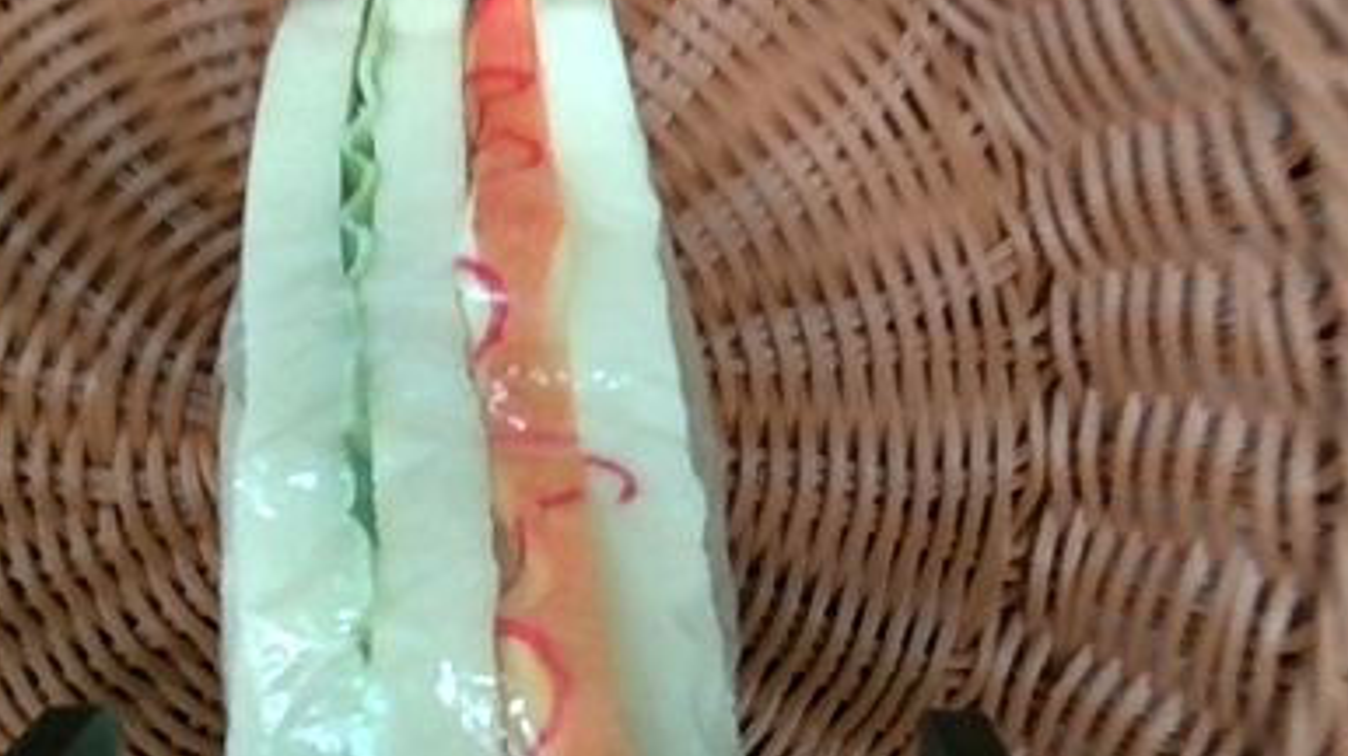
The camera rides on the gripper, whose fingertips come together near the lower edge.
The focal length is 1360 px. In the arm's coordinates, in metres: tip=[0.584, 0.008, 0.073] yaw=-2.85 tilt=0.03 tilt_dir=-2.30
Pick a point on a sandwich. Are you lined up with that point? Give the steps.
Sandwich: at (481, 596)
Where the gripper would land: (528, 733)
Error right in the picture ≈ -0.002 m
Error up in the picture ≈ 0.028 m
Picture right, in the arm's axes = (cos(yaw), sin(yaw)) = (cos(-2.85), sin(-2.85)) = (-0.958, -0.287)
Picture up, in the arm's axes = (-sin(yaw), cos(yaw)) = (0.287, -0.958)
Move = error right * picture right + error up * picture up = -0.002 * (-0.958, -0.287) + 0.028 * (0.287, -0.958) = (0.010, -0.026) m
New position = tip + move = (0.584, 0.008) + (0.010, -0.026) = (0.594, -0.018) m
Distance to move = sqrt(0.010^2 + (-0.026)^2) = 0.028 m
Lined up (within 0.02 m)? 0.028 >= 0.02, so no
